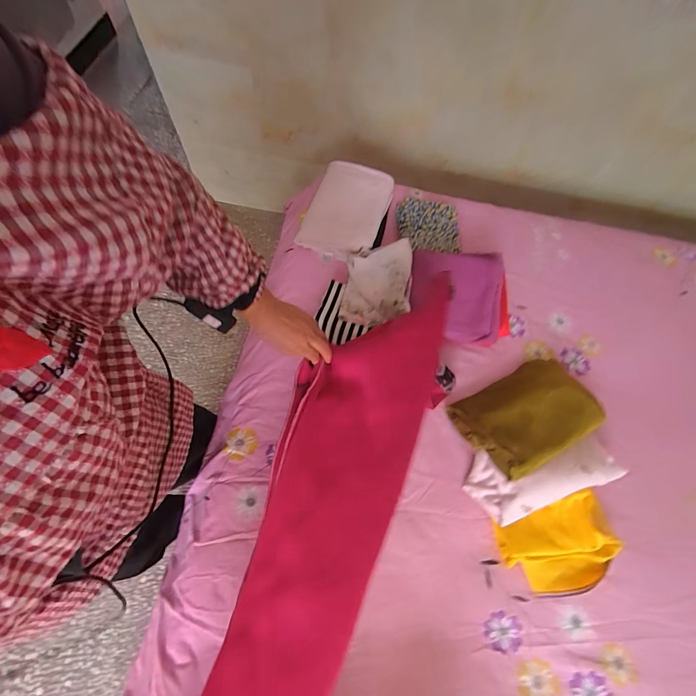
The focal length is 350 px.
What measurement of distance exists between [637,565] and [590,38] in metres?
1.217

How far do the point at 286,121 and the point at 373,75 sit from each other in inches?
12.75

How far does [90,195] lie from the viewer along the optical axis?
0.223 meters

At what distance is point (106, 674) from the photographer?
923mm

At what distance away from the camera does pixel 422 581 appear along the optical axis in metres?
0.611

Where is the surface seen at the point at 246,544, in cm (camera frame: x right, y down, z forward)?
(-18.1, 35.0, 61.7)

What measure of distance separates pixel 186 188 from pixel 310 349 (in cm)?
29.6

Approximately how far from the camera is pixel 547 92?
992mm

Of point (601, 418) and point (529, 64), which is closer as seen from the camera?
point (601, 418)

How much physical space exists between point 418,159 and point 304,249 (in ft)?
2.205

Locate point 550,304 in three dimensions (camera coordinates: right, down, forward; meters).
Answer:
(0.495, -0.106, 0.845)

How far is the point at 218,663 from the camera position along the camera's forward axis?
0.449 meters

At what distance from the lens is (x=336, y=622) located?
46.6 centimetres

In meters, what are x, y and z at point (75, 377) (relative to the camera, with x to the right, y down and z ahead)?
(-0.172, 0.019, 0.219)

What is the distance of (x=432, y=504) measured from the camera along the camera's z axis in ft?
2.179

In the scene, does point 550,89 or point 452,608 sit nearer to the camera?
point 452,608

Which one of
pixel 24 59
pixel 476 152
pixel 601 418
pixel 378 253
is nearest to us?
pixel 24 59

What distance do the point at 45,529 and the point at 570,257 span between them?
1080 mm

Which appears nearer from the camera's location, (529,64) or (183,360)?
(529,64)

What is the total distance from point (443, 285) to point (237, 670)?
2.117ft

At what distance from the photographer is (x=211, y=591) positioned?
1.931 feet

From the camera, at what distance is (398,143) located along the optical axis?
1.202 metres

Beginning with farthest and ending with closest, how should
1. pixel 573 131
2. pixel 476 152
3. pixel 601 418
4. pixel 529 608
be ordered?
pixel 476 152, pixel 573 131, pixel 601 418, pixel 529 608
